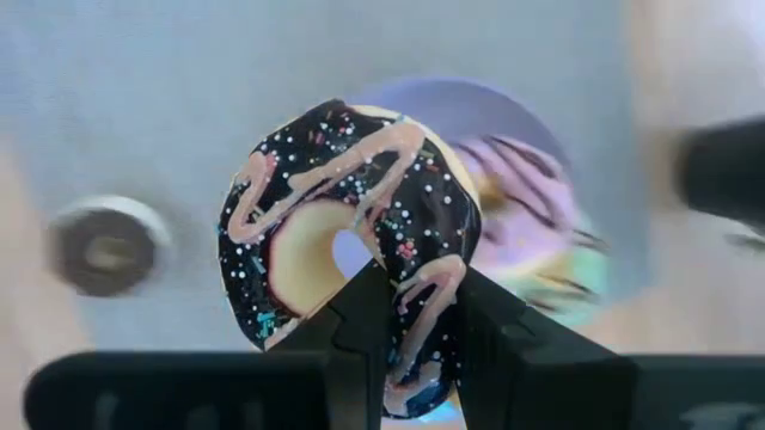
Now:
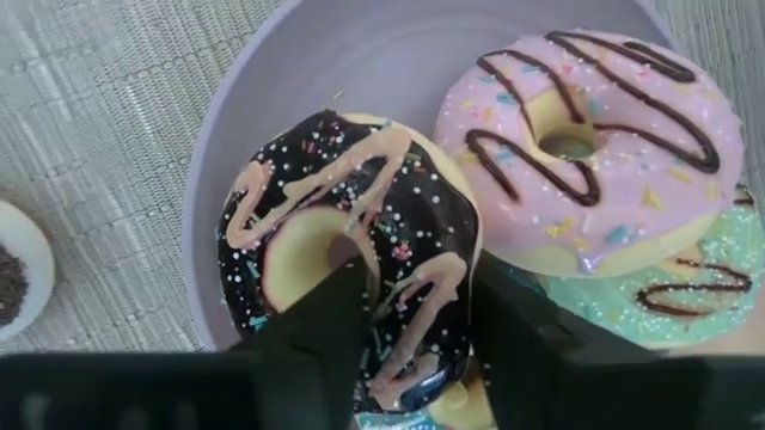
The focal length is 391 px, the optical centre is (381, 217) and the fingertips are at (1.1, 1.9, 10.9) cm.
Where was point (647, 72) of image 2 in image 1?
[533, 169]
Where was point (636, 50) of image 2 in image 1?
[531, 157]
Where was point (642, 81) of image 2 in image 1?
[530, 175]
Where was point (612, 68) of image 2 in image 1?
[516, 165]
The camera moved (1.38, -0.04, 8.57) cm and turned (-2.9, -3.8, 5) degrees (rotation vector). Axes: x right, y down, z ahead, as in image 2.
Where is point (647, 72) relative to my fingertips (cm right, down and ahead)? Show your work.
In image 1: (533, 169)
Lens distortion: small
Corrected for the turn = (533, 169) rotated by (2.9, 3.8, -5) degrees = (559, 132)
Parallax in x = 559 − 647 = -88 px
Pixels from centre = 559 − 381 = 178 px
Depth = (focal length × move right − pixels from centre × move ahead) ÷ parallax = (391 × 1.38 − 178 × 8.57) ÷ (-88) = (539.58 − 1525.46) ÷ (-88) = -985.88 ÷ (-88) = 11.2 cm
Right of the camera = (x − centre x) × depth ÷ focal length = (647 − 381) × 11.2 ÷ 391 = 7.6 cm
Down from the camera = (y − centre y) × depth ÷ focal length = (72 − 217) × 11.2 ÷ 391 = -4.2 cm
Offset = (right, down, depth) − fingertips = (7.6, -4.2, 11.2) − (1.1, 1.9, 10.9) = (6.5, -6.1, 0.3) cm
Between the fingers? no
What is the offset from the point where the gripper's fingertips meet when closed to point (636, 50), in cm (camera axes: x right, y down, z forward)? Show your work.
In image 1: (531, 157)
Lens distortion: small
Corrected for the turn = (531, 157) rotated by (2.9, 3.8, -5) degrees = (556, 120)
Parallax in x = 556 − 636 = -80 px
Pixels from centre = 556 − 381 = 175 px
Depth = (focal length × move right − pixels from centre × move ahead) ÷ parallax = (391 × 1.38 − 175 × 8.57) ÷ (-80) = (539.58 − 1499.75) ÷ (-80) = -960.17 ÷ (-80) = 12.0 cm
Right of the camera = (x − centre x) × depth ÷ focal length = (636 − 381) × 12.0 ÷ 391 = 7.8 cm
Down from the camera = (y − centre y) × depth ÷ focal length = (50 − 217) × 12.0 ÷ 391 = -5.1 cm
Offset = (right, down, depth) − fingertips = (7.8, -5.1, 12.0) − (1.1, 1.9, 10.9) = (6.7, -7.0, 1.1) cm
Between the fingers? no
